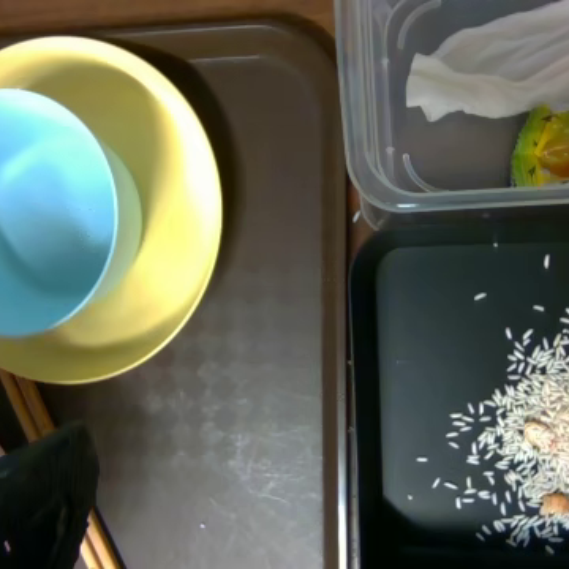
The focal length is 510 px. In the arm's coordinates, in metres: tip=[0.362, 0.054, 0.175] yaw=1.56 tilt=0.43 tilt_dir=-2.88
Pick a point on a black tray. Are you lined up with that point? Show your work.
Black tray: pixel (430, 346)
Going straight down, the gripper lands at: (385, 342)
Error right in the picture ≈ 0.024 m
Error up in the picture ≈ -0.003 m
Picture right, in the arm's axes = (cos(yaw), sin(yaw)) = (cos(1.56), sin(1.56)) = (0.011, 1.000)
Picture up, in the arm's axes = (-sin(yaw), cos(yaw)) = (-1.000, 0.011)
Move = error right · picture right + error up · picture up = 0.024 · (0.011, 1.000) + (-0.003) · (-1.000, 0.011) = (0.003, 0.024) m
Target = tip + move = (0.362, 0.054) + (0.003, 0.024) = (0.365, 0.078) m
Distance to move = √(0.003² + 0.024²) = 0.024 m
Lined up (within 0.02 m)? 0.024 ≥ 0.02, so no
